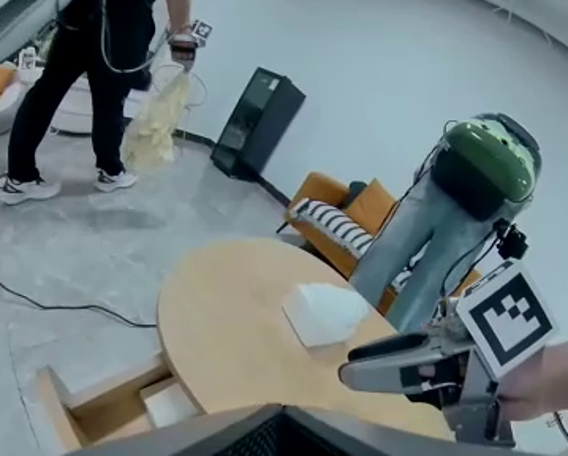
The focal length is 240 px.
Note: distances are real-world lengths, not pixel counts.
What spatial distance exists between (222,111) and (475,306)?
3.222 meters

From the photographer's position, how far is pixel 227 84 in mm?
2675

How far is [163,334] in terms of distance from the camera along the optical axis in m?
0.222

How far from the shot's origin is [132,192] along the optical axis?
1.265 m

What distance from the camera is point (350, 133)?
217.0 centimetres

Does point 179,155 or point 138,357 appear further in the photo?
point 179,155

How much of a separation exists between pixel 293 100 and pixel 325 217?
1.425m

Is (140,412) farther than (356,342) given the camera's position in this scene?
No

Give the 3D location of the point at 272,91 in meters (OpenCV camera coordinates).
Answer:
(-0.094, -1.238, 2.127)

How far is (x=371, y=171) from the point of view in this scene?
81.23 inches

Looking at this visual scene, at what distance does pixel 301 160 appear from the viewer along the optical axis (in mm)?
2450

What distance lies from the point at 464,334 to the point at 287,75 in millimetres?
2962

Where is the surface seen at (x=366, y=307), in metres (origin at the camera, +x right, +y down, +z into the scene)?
(0.132, 0.122, 0.351)

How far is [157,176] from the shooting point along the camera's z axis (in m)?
1.598

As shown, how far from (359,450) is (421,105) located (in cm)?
236.9

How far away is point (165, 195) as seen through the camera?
143.0 centimetres

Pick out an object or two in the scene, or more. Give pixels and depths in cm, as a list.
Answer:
- white tissue pack [329, 312]: 31.6 cm
- drawer [117, 401]: 20.0 cm

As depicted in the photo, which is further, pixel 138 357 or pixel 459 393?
pixel 138 357
